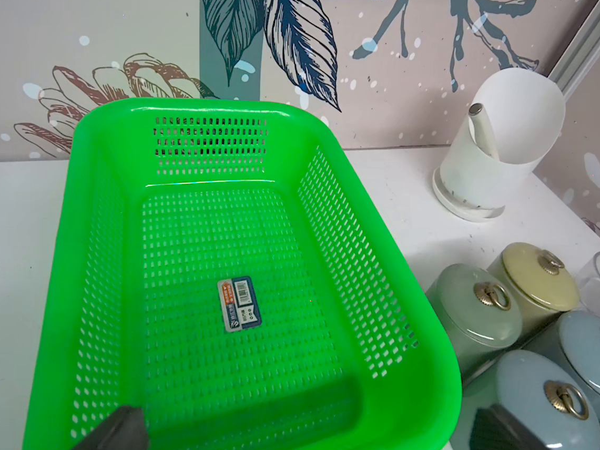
Where along the depth axis is the small sticker at 240,304, counting from the camera (centimeters)? Answer: ~35.6 centimeters
Determine whether the surface at 589,438 or the surface at 227,140 is closer to the camera. Answer: The surface at 589,438
Distance, the small sticker at 240,304 to the surface at 452,306 (centimeters)? Answer: ~19.8 centimeters
Looking at this photo, is the surface at 524,204 or the surface at 114,29 farther from where the picture was taken? Answer: The surface at 524,204
Determine whether the surface at 565,137 or the surface at 452,306 is closer to the camera. Answer: The surface at 452,306
What distance is the surface at 436,43 from the camera at (centimeters)? Answer: ~57.2 centimeters
Distance, the surface at 589,438 to the surface at 436,43 (centimeters)? Answer: ~53.3 centimeters
Say how far the surface at 227,140 is from the surface at 114,29. Report lengths in centimeters. Answer: ~17.2 centimeters
